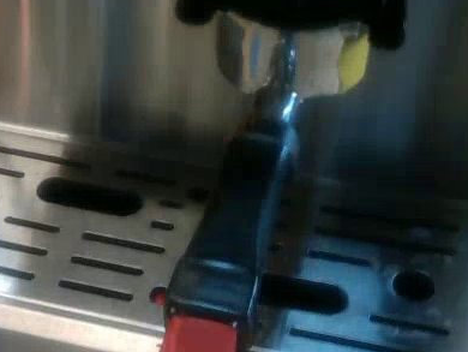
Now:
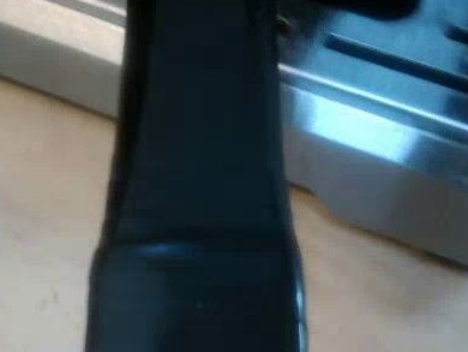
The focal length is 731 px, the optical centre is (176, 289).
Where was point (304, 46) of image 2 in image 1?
[275, 335]
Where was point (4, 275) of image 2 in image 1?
out of view
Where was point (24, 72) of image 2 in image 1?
out of view
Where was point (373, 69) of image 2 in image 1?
[328, 346]
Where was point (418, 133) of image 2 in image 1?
out of view
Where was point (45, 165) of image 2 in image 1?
out of view
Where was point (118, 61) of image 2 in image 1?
out of view
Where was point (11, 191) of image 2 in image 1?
out of view
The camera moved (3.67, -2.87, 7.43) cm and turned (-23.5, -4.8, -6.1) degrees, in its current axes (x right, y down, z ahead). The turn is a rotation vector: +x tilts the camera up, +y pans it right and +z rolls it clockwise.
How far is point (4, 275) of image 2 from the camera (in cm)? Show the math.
In image 1: out of view, so can't triangulate
Depth by eye ≈ 27.7 cm
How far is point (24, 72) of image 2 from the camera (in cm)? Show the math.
In image 1: out of view, so can't triangulate
Depth by eye ≈ 25.8 cm
